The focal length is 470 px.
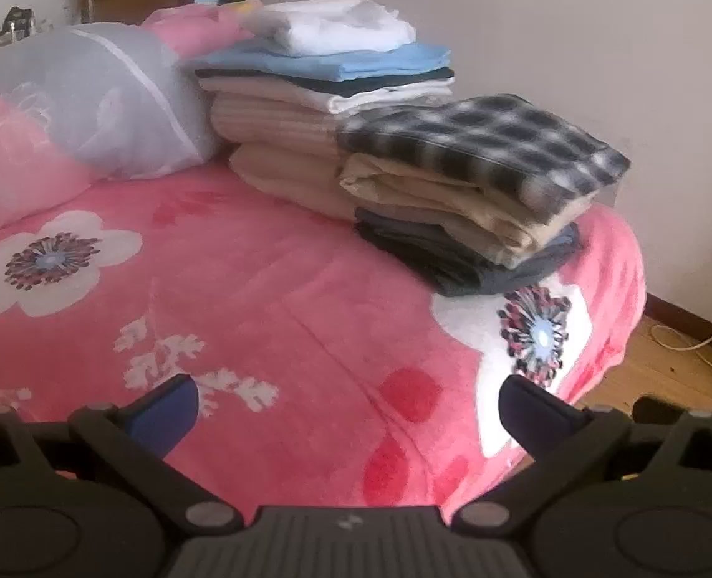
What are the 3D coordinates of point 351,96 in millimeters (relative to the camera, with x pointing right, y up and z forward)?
(-5, 209, 480)

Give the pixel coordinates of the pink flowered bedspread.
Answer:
(245, 318)

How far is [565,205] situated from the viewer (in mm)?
368

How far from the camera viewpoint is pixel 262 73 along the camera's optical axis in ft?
1.724

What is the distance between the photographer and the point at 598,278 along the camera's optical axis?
1.834 ft

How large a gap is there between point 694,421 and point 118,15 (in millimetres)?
2709

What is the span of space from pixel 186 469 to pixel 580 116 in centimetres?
134.7

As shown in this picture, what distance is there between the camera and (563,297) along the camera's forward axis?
49.9 centimetres

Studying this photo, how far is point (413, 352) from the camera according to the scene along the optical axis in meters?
0.397

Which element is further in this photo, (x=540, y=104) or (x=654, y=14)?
(x=540, y=104)

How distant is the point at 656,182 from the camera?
1.122 meters

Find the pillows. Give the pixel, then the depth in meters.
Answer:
(52, 125), 0.513 meters

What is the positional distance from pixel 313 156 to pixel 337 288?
178 millimetres

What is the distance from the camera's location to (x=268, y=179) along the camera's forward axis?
66.7 centimetres

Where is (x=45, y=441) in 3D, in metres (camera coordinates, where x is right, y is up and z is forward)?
(-0.065, -0.033, 0.080)

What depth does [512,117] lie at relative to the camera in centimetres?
48.3

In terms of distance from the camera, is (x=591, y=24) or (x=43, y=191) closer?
(x=43, y=191)

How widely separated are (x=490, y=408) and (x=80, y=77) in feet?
2.152

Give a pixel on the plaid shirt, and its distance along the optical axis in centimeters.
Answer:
(488, 150), 38.5 centimeters

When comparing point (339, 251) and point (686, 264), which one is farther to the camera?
point (686, 264)
